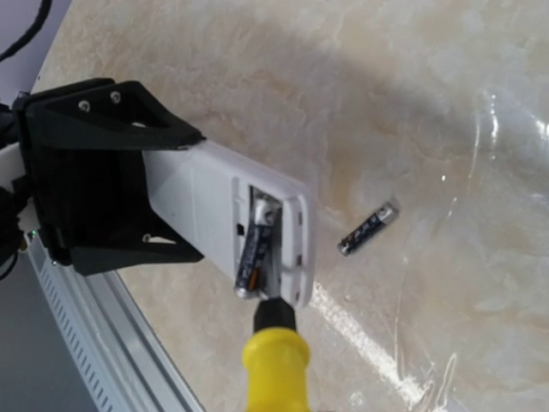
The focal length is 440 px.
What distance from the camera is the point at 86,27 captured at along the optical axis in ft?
1.776

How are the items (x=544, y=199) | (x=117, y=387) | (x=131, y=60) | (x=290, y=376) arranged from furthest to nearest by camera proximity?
1. (x=131, y=60)
2. (x=117, y=387)
3. (x=544, y=199)
4. (x=290, y=376)

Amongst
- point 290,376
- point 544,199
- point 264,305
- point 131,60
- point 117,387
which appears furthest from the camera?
point 131,60

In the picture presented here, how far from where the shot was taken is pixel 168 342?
0.363 m

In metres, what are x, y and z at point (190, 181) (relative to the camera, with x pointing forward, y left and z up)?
(0.196, 0.036, 0.011)

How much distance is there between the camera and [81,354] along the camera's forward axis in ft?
1.446

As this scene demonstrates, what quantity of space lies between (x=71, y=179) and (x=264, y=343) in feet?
0.536

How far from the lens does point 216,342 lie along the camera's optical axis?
0.329 metres

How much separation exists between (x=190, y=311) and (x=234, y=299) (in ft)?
0.163

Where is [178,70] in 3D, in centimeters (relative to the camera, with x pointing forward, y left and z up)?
(40.0, 8.7, 12.8)

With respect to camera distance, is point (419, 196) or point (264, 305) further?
point (419, 196)

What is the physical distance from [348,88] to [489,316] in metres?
0.167

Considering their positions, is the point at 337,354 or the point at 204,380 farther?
the point at 204,380

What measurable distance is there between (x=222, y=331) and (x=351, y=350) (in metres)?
0.109

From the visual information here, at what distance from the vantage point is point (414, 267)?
245 mm

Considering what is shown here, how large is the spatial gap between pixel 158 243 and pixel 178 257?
0.054 feet

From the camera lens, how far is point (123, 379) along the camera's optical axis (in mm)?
394

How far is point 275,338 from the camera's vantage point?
0.368ft

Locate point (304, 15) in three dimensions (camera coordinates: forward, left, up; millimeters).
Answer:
(316, -26, 145)

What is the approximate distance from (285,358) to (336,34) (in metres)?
0.252

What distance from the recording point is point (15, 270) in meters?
0.579

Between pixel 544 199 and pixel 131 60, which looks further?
pixel 131 60

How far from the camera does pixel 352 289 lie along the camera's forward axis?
0.267 meters
